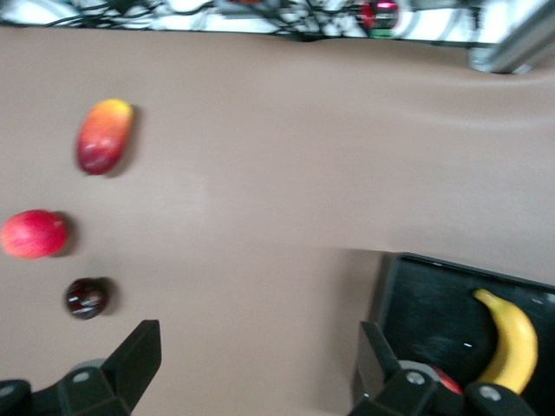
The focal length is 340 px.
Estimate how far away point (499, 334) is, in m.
0.487
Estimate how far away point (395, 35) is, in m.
0.500
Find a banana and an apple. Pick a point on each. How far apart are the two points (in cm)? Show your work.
Banana: pixel (512, 367), depth ≈ 45.1 cm
Apple: pixel (31, 234), depth ≈ 48.0 cm
Offset across the image ≈ 69.6 cm
Depth offset = 48.0 - 45.1 = 2.9 cm
Total distance = sqrt(offset across the image^2 + depth offset^2) = sqrt(69.6^2 + 2.9^2) = 69.7 cm
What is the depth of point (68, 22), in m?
0.541
